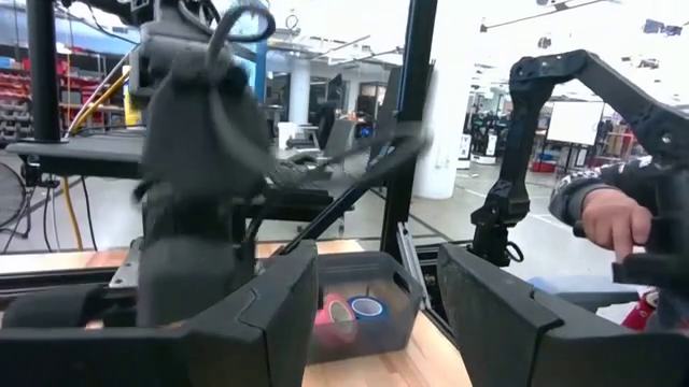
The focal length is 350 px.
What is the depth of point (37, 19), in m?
0.71
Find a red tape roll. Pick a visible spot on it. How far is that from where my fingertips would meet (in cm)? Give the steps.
Where the fingertips would meet: at (379, 258), depth ≈ 11.0 cm
Red tape roll: at (336, 318), depth ≈ 44.6 cm
Ahead = object depth - fingertip depth = 44.6 - 11.0 = 33.6 cm
Right of the fingertips ≈ -2.4 cm
Down from the fingertips ≈ 13.7 cm
Total distance = √(ahead² + right² + down²) = √(33.6² + (-2.4)² + 13.7²) = 36.4 cm
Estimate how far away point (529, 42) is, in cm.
467.4
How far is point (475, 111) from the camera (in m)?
4.99
